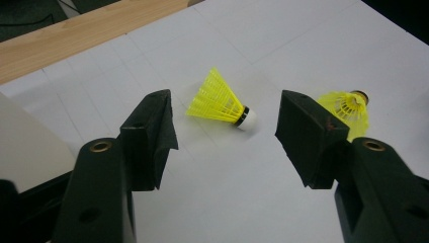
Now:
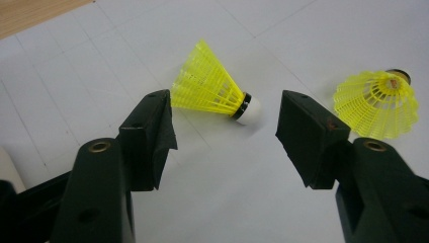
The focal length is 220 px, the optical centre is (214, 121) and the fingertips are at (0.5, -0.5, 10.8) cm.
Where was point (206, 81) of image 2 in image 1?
[216, 97]
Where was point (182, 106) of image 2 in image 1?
[198, 115]
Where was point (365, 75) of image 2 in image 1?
[334, 94]
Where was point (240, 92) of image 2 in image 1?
[241, 105]
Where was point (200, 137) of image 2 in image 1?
[210, 139]
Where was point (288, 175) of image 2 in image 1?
[283, 177]
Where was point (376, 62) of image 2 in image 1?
[346, 84]
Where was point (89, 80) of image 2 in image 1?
[123, 95]
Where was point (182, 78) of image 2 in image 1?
[200, 94]
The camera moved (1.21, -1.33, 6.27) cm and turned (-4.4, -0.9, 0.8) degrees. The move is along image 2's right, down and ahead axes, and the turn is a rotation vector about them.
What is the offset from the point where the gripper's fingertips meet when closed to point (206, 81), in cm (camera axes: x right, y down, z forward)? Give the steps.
Match in image 1: (216, 97)
Lens distortion: small
With the camera's turn undone = (216, 97) rotated by (4.4, 0.9, -0.8) degrees = (219, 80)
Shift in x = 219 - 206 = 13 px
Pixels from centre = 219 - 214 = 5 px
Depth = (focal length · move right - pixels from centre · move ahead) / shift = (220 · 1.21 - 5 · 6.27) / 13 = (266.2 - 31.35) / 13 = 234.85 / 13 = 18.1 cm
Right of the camera = (x - centre x) · depth / focal length = (206 - 214) · 18.1 / 220 = -0.7 cm
Down from the camera = (y - centre y) · depth / focal length = (81 - 121) · 18.1 / 220 = -3.3 cm
Offset = (right, down, depth) - fingertips = (-0.7, -3.3, 18.1) - (0.5, -0.5, 10.8) = (-1.2, -2.8, 7.3) cm
Would the fingertips close on that exact spot? no
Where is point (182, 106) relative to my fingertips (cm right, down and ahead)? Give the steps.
Match in image 1: (198, 115)
Lens distortion: small
With the camera's turn undone = (198, 115) rotated by (4.4, 0.9, -0.8) degrees = (201, 98)
Shift in x = 201 - 182 = 19 px
Pixels from centre = 201 - 214 = -13 px
Depth = (focal length · move right - pixels from centre · move ahead) / shift = (220 · 1.21 - (-13) · 6.27) / 19 = (266.2 - (-81.51)) / 19 = 347.71 / 19 = 18.3 cm
Right of the camera = (x - centre x) · depth / focal length = (182 - 214) · 18.3 / 220 = -2.7 cm
Down from the camera = (y - centre y) · depth / focal length = (106 - 121) · 18.3 / 220 = -1.2 cm
Offset = (right, down, depth) - fingertips = (-2.7, -1.2, 18.3) - (0.5, -0.5, 10.8) = (-3.2, -0.7, 7.5) cm
Would the fingertips close on that exact spot? no
